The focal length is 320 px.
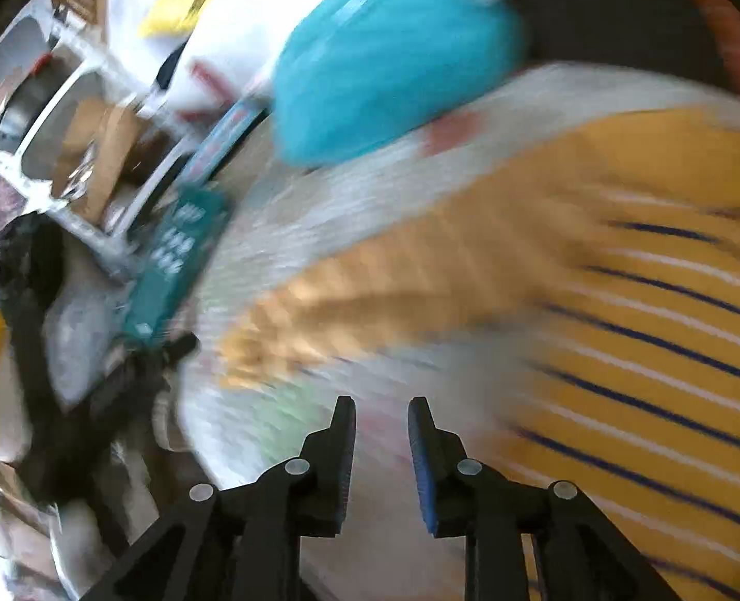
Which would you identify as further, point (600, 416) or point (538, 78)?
point (538, 78)

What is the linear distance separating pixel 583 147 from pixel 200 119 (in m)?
0.760

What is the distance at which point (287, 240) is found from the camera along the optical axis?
404mm

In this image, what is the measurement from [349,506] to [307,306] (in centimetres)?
18.4

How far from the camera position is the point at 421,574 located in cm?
14.5

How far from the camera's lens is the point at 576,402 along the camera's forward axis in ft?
0.482

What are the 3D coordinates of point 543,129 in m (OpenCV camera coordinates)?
(0.180, -0.185, 0.263)

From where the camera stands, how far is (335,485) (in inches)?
2.90

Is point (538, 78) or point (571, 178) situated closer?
point (571, 178)

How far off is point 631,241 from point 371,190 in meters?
0.284

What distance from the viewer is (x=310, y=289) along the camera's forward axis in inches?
12.45

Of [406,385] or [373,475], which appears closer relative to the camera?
[373,475]

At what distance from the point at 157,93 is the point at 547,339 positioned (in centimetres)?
82.1

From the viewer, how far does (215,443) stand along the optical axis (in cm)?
30.2

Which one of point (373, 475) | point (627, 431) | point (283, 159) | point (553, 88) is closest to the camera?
point (627, 431)

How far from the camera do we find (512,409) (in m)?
0.175

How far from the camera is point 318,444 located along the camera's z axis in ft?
0.298

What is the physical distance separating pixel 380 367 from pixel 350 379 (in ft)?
0.091

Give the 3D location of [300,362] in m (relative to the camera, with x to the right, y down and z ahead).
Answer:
(-0.066, 0.058, 0.292)

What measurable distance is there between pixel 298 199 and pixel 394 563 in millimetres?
445

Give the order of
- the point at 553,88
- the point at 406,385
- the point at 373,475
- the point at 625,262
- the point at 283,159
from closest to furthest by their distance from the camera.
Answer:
the point at 625,262
the point at 373,475
the point at 406,385
the point at 553,88
the point at 283,159

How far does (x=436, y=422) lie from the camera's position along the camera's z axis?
0.199 meters

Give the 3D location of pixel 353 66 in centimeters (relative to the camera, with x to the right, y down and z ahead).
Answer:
(-2.2, -28.7, 31.1)
